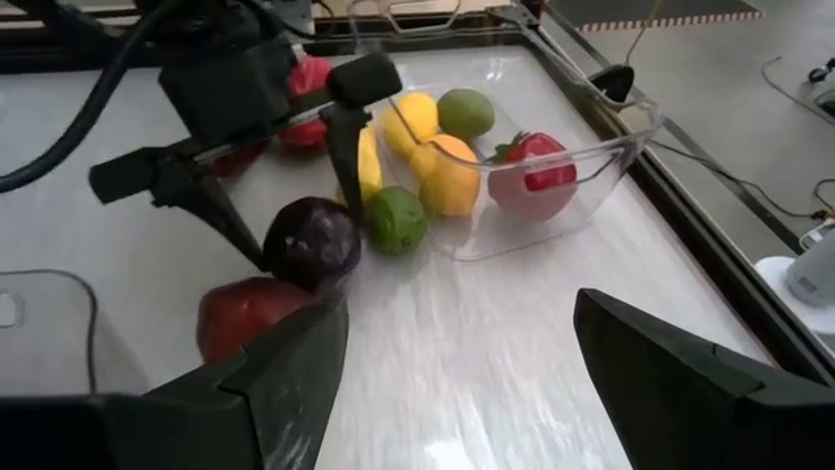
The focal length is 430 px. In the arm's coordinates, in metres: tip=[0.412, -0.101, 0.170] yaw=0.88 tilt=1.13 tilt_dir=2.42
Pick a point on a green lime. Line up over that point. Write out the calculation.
Green lime: at (395, 218)
Going straight down, the gripper lands: below the picture
Error right in the picture: about -0.022 m
Error up in the picture: about 0.165 m
Picture right, in the arm's axes = (cos(yaw), sin(yaw)) = (cos(0.88), sin(0.88)) = (0.637, 0.771)
Picture up, in the arm's axes = (-sin(yaw), cos(yaw)) = (-0.771, 0.637)
Move = error right * picture right + error up * picture up = -0.022 * (0.637, 0.771) + 0.165 * (-0.771, 0.637) = (-0.141, 0.088) m
New position = tip + move = (0.412, -0.101) + (-0.141, 0.088) = (0.271, -0.013) m
Length of the move = sqrt((-0.141)^2 + 0.088^2) = 0.166 m
Lined up already (within 0.02 m)? 0.166 >= 0.02, so no
